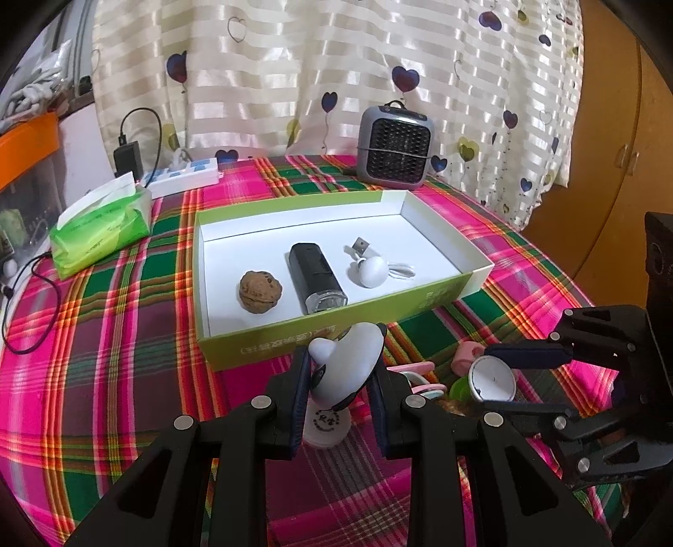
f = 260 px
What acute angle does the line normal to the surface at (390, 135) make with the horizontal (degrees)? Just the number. 2
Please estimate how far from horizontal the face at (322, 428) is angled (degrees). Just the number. 4
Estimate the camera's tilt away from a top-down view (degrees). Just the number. 50
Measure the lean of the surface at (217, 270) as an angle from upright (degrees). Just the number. 89
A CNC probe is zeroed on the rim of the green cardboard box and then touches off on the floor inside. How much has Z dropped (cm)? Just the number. 3.3
